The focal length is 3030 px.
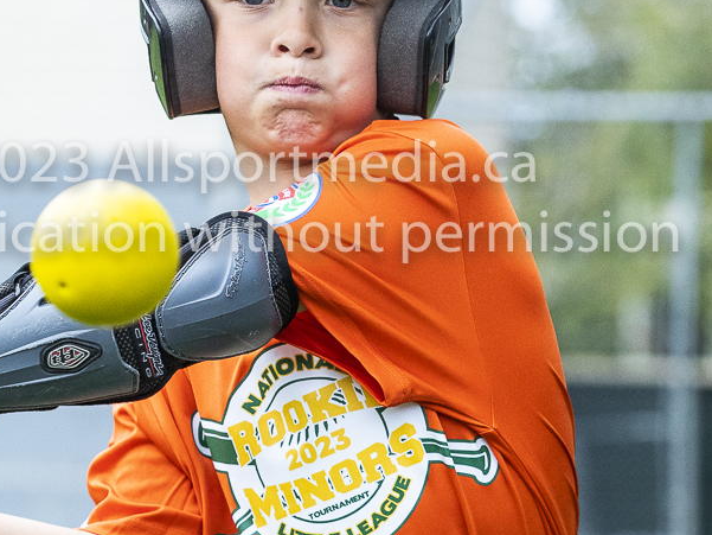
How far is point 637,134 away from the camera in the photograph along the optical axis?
19.0 meters

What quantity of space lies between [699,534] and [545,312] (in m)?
14.0

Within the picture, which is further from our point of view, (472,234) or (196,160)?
(196,160)

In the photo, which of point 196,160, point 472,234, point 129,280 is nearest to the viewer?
point 129,280

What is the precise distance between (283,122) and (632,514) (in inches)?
529

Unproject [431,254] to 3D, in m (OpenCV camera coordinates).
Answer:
(0.10, -0.02, 3.90)

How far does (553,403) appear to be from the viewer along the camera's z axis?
13.8 ft

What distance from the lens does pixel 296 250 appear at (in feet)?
12.1

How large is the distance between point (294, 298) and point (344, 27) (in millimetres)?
744

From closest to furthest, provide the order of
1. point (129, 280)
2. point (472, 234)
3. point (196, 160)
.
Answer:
1. point (129, 280)
2. point (472, 234)
3. point (196, 160)

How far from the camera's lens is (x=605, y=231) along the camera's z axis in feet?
62.2

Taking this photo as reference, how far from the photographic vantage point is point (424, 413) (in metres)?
3.96

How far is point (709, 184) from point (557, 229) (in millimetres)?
21607

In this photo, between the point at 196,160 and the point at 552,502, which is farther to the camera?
the point at 196,160

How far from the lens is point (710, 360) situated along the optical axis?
26.4m

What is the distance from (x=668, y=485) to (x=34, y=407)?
14.2 m

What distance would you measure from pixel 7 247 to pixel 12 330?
46.5 feet

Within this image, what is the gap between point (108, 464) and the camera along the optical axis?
471cm

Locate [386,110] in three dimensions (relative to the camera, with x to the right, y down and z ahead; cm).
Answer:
(5, -23, 453)

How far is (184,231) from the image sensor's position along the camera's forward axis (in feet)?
12.3

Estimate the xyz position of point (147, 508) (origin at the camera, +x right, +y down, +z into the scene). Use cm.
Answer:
(-31, 35, 446)

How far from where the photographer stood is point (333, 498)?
4.02 metres

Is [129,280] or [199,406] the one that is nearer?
[129,280]
